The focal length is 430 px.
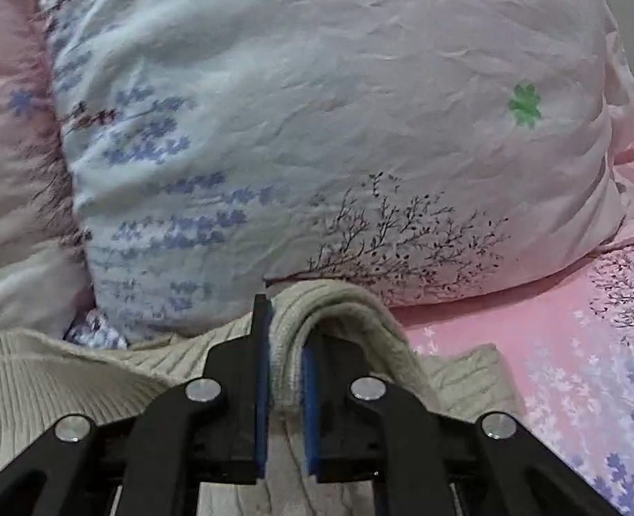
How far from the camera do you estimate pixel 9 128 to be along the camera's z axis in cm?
23.8

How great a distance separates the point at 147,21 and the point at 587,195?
30.0cm

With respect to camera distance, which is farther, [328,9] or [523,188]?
[523,188]

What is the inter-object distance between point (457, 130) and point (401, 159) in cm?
3.3

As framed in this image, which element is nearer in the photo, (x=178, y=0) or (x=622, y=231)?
(x=178, y=0)

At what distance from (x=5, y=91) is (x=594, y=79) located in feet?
1.334

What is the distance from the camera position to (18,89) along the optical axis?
0.780 feet

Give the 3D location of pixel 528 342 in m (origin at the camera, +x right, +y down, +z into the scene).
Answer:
(0.131, 0.055, 0.237)

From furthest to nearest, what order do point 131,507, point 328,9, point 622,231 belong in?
point 622,231, point 328,9, point 131,507

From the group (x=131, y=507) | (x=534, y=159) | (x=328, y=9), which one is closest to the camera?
(x=131, y=507)

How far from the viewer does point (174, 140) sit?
22.1 centimetres

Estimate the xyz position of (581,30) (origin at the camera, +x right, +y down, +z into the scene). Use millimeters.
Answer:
(167, -131, 194)

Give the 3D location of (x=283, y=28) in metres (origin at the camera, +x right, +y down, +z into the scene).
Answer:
(-0.016, -0.116, 0.193)

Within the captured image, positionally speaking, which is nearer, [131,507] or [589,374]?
[131,507]

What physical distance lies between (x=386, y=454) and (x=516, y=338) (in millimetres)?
208

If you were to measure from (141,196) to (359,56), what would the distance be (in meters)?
0.149

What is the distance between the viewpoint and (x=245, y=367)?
9.2 centimetres

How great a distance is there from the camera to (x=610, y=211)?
0.269 m

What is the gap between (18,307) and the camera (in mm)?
269

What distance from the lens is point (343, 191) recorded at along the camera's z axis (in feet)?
0.722

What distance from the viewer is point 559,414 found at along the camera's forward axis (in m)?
0.193

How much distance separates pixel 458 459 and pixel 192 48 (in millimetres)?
221

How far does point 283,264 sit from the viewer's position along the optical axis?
241 millimetres
